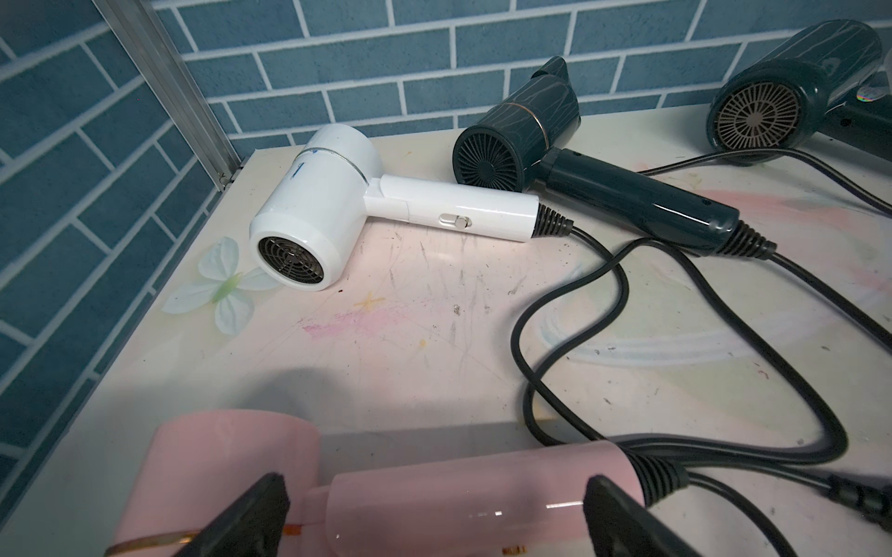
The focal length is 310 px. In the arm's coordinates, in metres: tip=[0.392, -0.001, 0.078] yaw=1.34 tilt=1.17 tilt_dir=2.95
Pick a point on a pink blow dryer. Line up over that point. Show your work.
Pink blow dryer: at (231, 449)
Spot straight below the gripper: (443, 497)
Error right in the image ≈ -0.079 m
Error up in the image ≈ 0.011 m
Image right, in the arm's axes = (cos(yaw), sin(yaw)) = (cos(1.34), sin(1.34)) = (0.229, 0.973)
Image up, in the arm's axes = (-sin(yaw), cos(yaw)) = (-0.973, 0.229)
Move = error right × image right + error up × image up = -0.079 × (0.229, 0.973) + 0.011 × (-0.973, 0.229) = (-0.029, -0.074) m
New position = tip + move = (0.392, -0.001) + (-0.029, -0.074) = (0.363, -0.075) m
Length of the move = √((-0.029)² + (-0.074)²) = 0.079 m
Lined up to begin with (within 0.02 m)? 0.079 ≥ 0.02, so no
